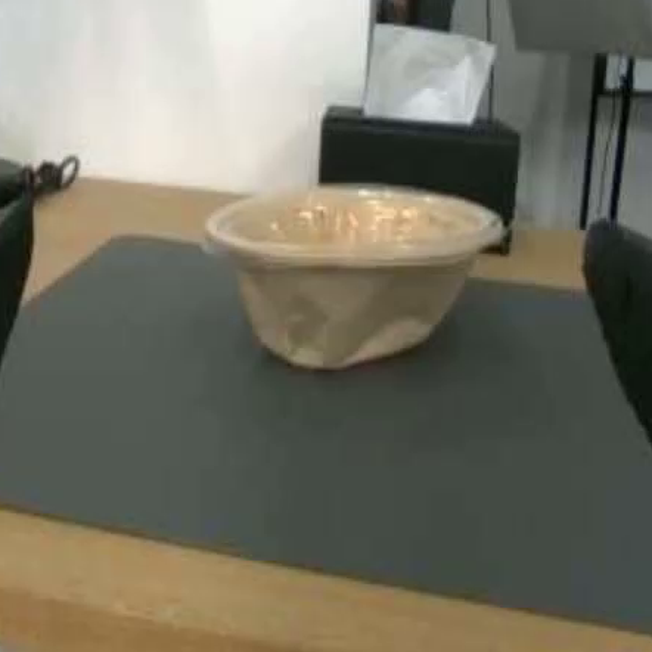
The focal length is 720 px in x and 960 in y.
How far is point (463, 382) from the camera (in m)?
0.46
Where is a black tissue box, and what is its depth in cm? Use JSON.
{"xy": [446, 158], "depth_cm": 71.6}
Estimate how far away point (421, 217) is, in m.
0.54
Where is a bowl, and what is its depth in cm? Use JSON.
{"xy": [353, 273], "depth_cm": 41.5}
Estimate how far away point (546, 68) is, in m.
2.86
